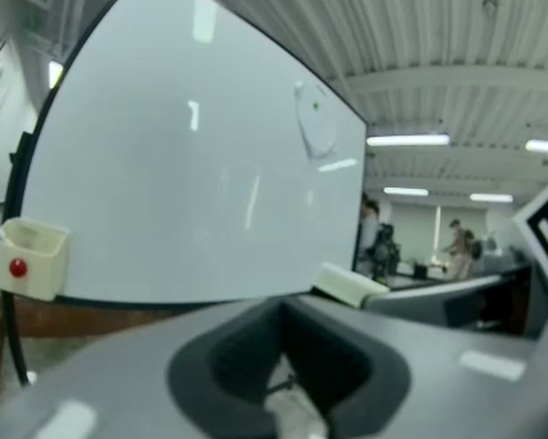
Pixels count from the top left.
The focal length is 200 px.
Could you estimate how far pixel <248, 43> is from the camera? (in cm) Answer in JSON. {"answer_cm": 50.9}
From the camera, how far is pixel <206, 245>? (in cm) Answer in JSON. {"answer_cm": 50.8}
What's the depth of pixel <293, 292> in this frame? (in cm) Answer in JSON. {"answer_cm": 72.7}
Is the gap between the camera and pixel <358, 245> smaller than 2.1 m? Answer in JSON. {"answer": true}
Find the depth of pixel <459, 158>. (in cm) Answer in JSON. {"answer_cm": 295.4}
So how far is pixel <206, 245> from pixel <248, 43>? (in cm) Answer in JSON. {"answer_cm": 64.5}
